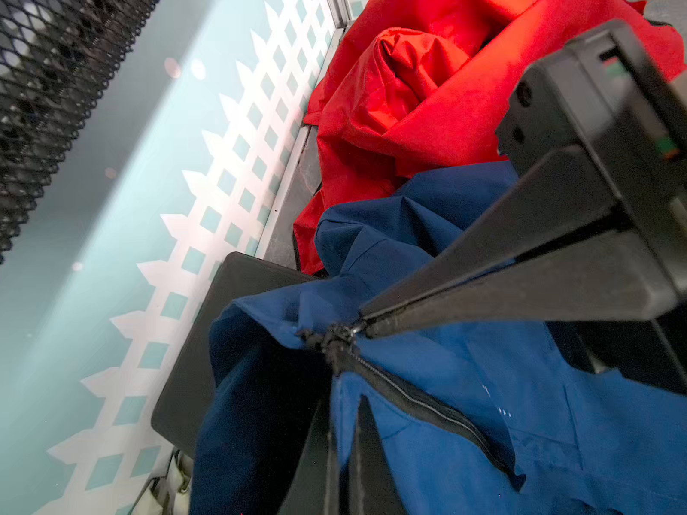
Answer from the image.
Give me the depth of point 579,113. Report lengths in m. roughly 0.077m
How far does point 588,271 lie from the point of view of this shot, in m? roughly 0.074m
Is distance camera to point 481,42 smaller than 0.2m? no
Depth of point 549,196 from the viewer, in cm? roughly 7.7cm
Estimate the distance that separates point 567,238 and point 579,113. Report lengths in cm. roughly 3.2cm
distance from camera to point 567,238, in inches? roughly 3.2in
